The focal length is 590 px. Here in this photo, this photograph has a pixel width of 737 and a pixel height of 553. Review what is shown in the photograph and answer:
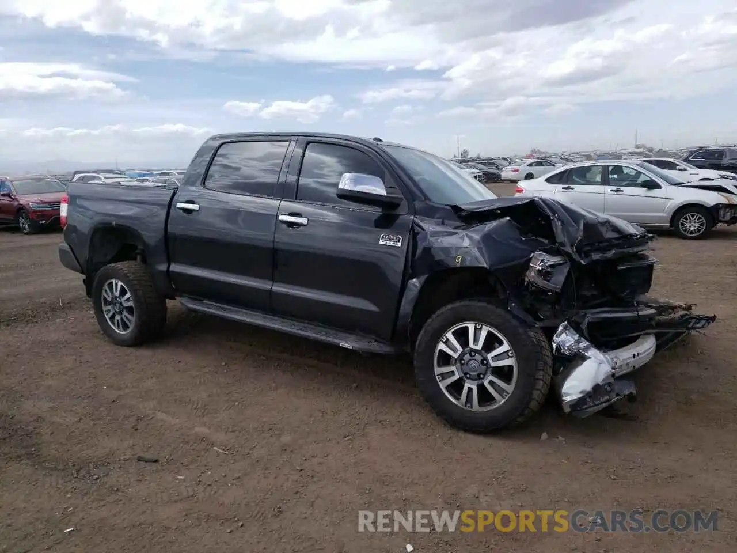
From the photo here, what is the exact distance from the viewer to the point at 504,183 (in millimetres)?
41062

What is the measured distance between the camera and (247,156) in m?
4.91

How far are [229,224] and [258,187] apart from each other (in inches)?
14.7

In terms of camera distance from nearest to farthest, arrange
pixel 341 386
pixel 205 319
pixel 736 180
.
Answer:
pixel 341 386 → pixel 205 319 → pixel 736 180

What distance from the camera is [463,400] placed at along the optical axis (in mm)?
3740

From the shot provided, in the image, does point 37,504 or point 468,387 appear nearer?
point 37,504

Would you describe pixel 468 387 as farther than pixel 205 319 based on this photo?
No

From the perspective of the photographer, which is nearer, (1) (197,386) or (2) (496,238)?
(2) (496,238)

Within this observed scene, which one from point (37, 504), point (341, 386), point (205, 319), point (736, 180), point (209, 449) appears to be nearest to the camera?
point (37, 504)

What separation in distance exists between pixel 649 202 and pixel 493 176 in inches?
1193

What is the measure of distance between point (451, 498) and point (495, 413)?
0.72 metres

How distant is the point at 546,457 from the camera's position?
3.49 meters

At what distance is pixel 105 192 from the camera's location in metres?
5.58

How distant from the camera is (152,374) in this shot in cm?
483

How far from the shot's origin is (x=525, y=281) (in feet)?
12.0

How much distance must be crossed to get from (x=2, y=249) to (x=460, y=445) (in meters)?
12.8

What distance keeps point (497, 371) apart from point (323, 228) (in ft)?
5.19

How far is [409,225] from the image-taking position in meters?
3.98

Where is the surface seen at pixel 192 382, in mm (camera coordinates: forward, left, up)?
(4660, 1380, -829)

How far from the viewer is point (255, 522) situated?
9.53ft

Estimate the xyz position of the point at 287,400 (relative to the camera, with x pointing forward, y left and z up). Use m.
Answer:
(4.31, 0.59, -0.90)

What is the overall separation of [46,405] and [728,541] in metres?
4.24

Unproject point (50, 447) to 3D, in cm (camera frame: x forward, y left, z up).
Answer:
(364, 195, -105)
